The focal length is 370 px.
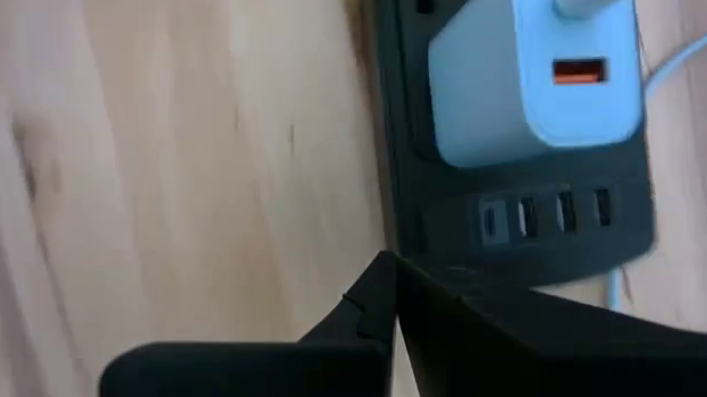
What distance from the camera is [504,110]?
7.8 centimetres

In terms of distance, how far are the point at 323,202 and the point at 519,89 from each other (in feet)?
0.26

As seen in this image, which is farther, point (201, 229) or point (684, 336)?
point (201, 229)

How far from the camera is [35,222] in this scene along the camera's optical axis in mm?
119

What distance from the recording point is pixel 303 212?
0.441ft

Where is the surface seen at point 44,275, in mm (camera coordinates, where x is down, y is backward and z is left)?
(25, -119, 101)

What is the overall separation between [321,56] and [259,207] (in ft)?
0.20

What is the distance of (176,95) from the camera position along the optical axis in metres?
0.13

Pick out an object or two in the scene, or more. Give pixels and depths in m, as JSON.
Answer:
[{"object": "black power strip", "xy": [515, 211], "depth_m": 0.118}, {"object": "pale blue charger block", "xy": [527, 87], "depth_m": 0.072}]

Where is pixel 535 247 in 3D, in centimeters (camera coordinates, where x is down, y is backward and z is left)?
(1.6, -11.8, -5.9)

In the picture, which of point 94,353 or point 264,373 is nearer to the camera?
point 264,373

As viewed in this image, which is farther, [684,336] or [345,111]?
[345,111]

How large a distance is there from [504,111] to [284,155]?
8.0 cm

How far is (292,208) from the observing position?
0.13m

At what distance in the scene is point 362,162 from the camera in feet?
0.46

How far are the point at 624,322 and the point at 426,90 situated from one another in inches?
3.41

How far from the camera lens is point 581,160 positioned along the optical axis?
121 mm

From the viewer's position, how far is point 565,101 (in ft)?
0.24
